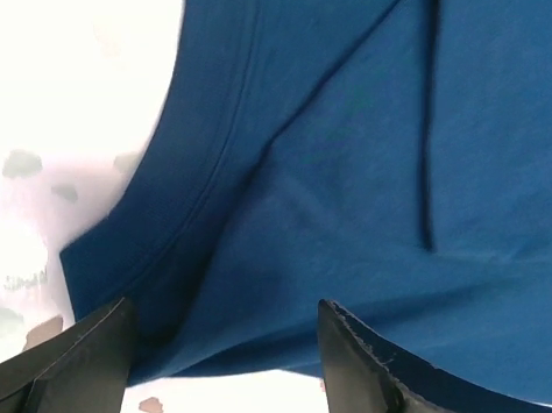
Of the surface at 480,137 and the surface at 48,175, which is a longer way from the camera? Use a full sentence. Of the surface at 480,137 and the surface at 48,175, the one sitting further away is the surface at 480,137.
Could you figure out which of the surface at 317,140 and the surface at 104,18 is farther away? Use a full sentence. Of the surface at 317,140 and the surface at 104,18, the camera is farther from the surface at 317,140.
depth check: the surface at 347,170 vs the surface at 30,148, which is farther
Use a full sentence. Between the surface at 30,148 and the surface at 347,170, the one that lies farther from the camera is the surface at 347,170.
Range to the surface at 269,101? Use a full sentence. The surface at 269,101 has a depth from the camera of 155 mm.
Compute the norm of the vector from the surface at 104,18 to the surface at 347,170. Use a full sentence. From the surface at 104,18 to the surface at 347,170 it is 94 mm.
